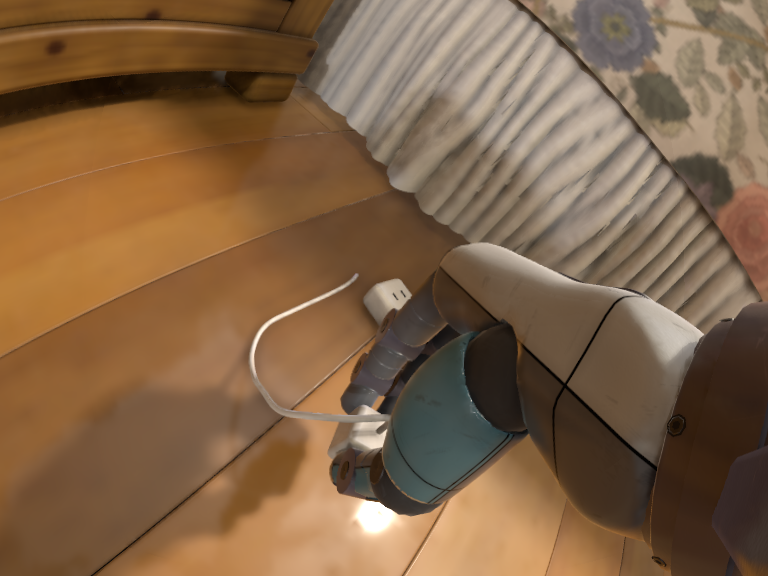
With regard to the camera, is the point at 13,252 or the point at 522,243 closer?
the point at 13,252

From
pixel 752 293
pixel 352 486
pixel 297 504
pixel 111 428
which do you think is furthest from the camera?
pixel 752 293

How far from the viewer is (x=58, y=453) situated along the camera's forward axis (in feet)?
0.484

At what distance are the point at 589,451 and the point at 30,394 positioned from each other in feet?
0.888

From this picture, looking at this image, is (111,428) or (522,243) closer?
(111,428)

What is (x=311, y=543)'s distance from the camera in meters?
0.202

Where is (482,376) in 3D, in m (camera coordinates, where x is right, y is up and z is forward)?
(0.025, -0.022, 0.092)

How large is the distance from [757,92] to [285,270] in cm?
60.7

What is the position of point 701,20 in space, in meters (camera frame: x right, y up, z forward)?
(0.398, 0.336, 0.275)

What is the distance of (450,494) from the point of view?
0.110m

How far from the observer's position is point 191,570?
0.153 metres

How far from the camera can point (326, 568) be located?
195mm

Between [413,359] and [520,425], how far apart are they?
0.366 feet

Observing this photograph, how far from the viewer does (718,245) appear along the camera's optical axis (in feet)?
1.208

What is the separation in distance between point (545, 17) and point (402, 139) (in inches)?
10.77

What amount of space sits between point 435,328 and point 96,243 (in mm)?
262

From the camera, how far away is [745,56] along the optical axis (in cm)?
26.0

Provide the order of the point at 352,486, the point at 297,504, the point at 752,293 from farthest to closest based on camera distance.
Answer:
the point at 752,293 > the point at 297,504 > the point at 352,486

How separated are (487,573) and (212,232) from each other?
376mm

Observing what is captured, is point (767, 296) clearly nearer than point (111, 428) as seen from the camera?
No

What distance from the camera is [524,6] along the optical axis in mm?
389

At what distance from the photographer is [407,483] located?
0.110m

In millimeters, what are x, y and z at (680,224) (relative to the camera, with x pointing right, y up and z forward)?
(381, 82, 384)
